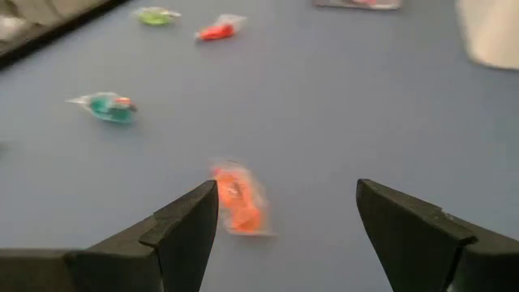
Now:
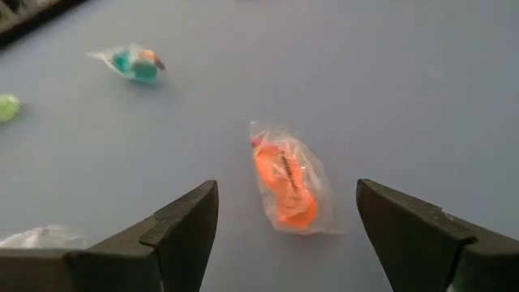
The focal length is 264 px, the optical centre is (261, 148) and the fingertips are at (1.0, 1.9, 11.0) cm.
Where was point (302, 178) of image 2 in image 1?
[249, 198]
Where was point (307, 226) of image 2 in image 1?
[253, 231]
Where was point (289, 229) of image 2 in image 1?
[240, 233]
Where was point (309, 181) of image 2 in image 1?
[255, 199]
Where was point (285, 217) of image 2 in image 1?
[237, 225]
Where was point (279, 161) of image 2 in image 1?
[232, 186]
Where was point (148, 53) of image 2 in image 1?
[124, 100]
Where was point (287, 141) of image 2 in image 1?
[238, 171]
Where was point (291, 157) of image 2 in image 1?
[241, 182]
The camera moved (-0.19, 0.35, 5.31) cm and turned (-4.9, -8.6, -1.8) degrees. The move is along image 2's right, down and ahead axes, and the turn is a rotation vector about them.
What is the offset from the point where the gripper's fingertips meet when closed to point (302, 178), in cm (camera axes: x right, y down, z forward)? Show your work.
Same point in image 1: (249, 198)
Lens distortion: small, but the parallax is too slight for a reliable depth
Estimated depth ≈ 12.6 cm
Right of the camera = (x − centre x) × depth / focal length = (302 − 261) × 12.6 / 264 = 2.0 cm
Down from the camera = (y − centre y) × depth / focal length = (178 − 148) × 12.6 / 264 = 1.4 cm
Offset = (right, down, depth) − fingertips = (2.0, 1.4, 12.6) − (1.0, 1.9, 11.0) = (1.0, -0.5, 1.6) cm
Between the fingers? no
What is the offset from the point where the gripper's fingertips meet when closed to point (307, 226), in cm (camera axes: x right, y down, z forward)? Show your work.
Same point in image 1: (253, 231)
Lens distortion: small
With the camera's turn undone = (253, 231) rotated by (4.9, 8.6, 1.8) degrees = (290, 207)
Disparity in y = 207 − 226 = -19 px
Pixels from centre = 207 − 148 = 59 px
Depth = (focal length × move down − pixels from centre × move ahead) / disparity = (264 × 0.35 − 59 × 5.31) / (-19) = (92.4 − 313.29) / (-19) = -220.89 / (-19) = 11.6 cm
Right of the camera = (x − centre x) × depth / focal length = (307 − 261) × 11.6 / 264 = 2.0 cm
Down from the camera = (y − centre y) × depth / focal length = (226 − 148) × 11.6 / 264 = 3.4 cm
Offset = (right, down, depth) − fingertips = (2.0, 3.4, 11.6) − (1.0, 1.9, 11.0) = (1.0, 1.5, 0.6) cm
Between the fingers? maybe
